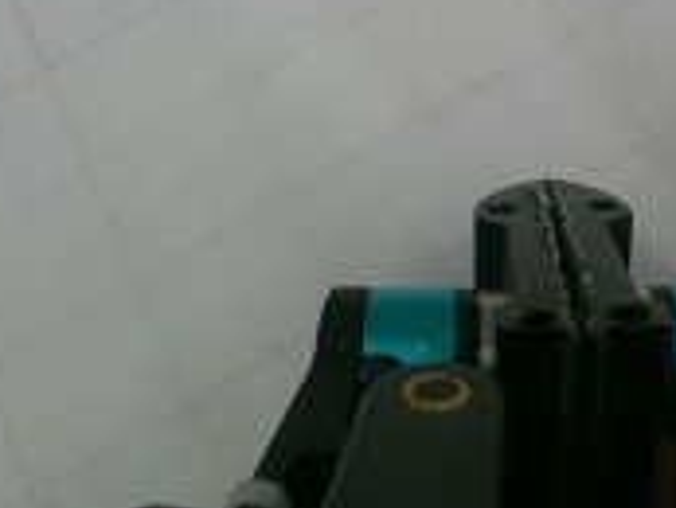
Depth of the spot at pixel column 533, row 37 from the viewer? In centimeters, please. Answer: 12 cm
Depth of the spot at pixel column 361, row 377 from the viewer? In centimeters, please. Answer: 7 cm
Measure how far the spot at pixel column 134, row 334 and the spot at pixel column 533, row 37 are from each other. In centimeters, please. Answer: 7 cm
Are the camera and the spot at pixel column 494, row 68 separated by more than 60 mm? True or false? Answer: true
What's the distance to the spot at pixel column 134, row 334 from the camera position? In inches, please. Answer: 5 in
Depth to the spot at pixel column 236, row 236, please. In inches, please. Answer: 5 in
